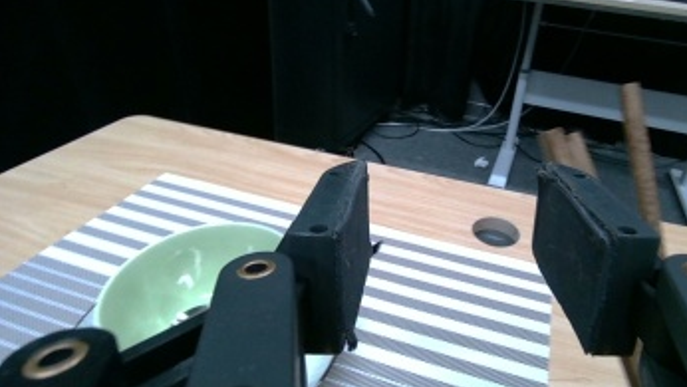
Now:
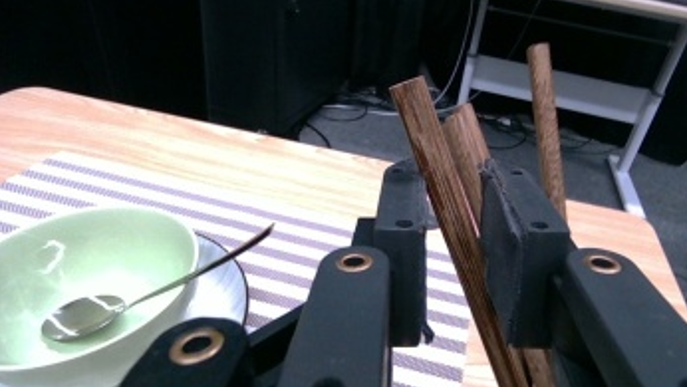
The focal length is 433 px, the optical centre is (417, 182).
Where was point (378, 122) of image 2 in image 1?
[430, 138]
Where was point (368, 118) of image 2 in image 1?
[420, 134]
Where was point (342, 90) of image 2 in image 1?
[395, 108]
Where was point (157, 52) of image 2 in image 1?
[228, 78]
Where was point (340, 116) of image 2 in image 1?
[393, 133]
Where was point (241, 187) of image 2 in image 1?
hidden
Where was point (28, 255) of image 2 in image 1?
[159, 266]
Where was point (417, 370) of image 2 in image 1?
[503, 384]
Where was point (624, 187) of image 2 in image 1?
out of view
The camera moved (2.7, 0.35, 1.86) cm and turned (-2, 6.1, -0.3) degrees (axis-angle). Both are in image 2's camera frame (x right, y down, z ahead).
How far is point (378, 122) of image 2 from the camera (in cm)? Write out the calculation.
Match in image 1: (430, 138)
Lens distortion: small
With the camera's turn undone = (430, 138) rotated by (2, -6.1, 0.3) degrees = (384, 122)
Parallax in x = 384 - 378 = 6 px, too small to triangulate
Estimated depth ≈ 200.3 cm
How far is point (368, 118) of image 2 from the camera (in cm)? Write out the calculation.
Match in image 1: (420, 134)
Lens distortion: small
With the camera's turn undone = (420, 134) rotated by (2, -6.1, 0.3) degrees = (374, 118)
Parallax in x = 374 - 368 = 6 px, too small to triangulate
Estimated depth ≈ 201.3 cm
